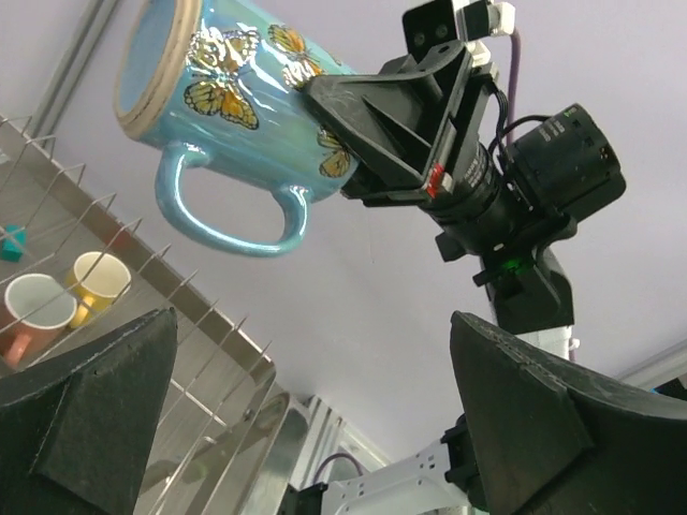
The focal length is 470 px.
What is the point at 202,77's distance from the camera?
19.6 centimetres

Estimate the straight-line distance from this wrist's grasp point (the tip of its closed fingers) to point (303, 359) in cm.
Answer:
80.5

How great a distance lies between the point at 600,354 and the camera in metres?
0.762

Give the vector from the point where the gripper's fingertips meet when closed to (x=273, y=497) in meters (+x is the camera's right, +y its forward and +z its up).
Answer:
(-0.029, 0.104, -0.114)

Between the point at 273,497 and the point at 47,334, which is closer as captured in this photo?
the point at 273,497

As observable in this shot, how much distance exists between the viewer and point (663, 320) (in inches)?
28.36

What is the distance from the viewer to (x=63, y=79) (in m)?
0.767

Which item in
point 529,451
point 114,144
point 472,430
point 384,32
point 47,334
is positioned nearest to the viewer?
point 529,451

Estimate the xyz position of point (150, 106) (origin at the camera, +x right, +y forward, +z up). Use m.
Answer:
(-0.083, 0.196, 0.065)

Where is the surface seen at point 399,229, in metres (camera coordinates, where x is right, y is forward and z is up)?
(0.092, 0.779, 0.047)

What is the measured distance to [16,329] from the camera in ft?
1.751

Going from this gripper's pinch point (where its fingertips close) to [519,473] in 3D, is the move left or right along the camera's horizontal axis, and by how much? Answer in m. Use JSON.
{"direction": "right", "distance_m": 0.047}

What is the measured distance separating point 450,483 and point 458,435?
52mm

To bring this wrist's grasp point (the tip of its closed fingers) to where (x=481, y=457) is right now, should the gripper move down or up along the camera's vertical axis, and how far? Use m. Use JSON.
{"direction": "down", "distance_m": 0.033}

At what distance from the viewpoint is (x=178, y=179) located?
0.704ft

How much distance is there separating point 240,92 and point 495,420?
6.64 inches

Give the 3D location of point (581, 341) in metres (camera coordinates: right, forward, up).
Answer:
(0.381, 0.760, -0.135)

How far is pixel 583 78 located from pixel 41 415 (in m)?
0.705

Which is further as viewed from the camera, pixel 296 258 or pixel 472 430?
pixel 296 258

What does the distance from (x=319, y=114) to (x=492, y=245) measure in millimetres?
188

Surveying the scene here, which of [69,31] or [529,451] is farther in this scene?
[69,31]

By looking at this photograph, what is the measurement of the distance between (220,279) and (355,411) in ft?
1.263

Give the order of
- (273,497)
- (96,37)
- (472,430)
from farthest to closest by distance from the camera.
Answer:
(96,37), (273,497), (472,430)

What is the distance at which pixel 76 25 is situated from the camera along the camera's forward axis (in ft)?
2.345

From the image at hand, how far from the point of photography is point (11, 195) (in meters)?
0.741

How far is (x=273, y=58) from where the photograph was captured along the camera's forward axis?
0.213 meters

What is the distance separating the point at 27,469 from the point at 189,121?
165 mm
